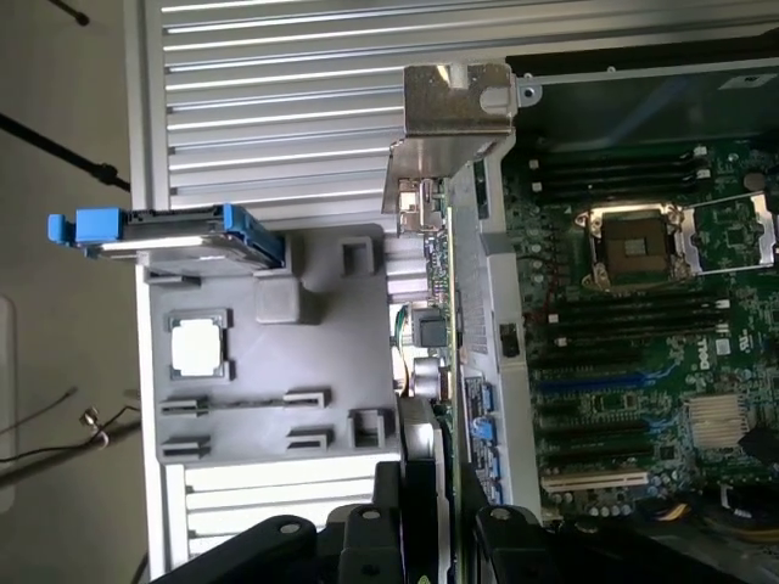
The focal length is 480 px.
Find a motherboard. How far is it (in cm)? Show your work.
Pixel: (645, 243)
Endpoints: (639, 147), (657, 498)
Size in the image = sqrt((657 - 639)^2 + (498 - 147)^2) = 351 px
Actual size: about 30.8 cm
Depth = focal length * actual size / size in the image = 480 * 30.8 / 351 = 42.1 cm
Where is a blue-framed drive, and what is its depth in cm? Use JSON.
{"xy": [217, 240], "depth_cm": 30.3}
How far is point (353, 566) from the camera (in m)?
0.08
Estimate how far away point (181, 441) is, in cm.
42.3
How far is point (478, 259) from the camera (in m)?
0.30
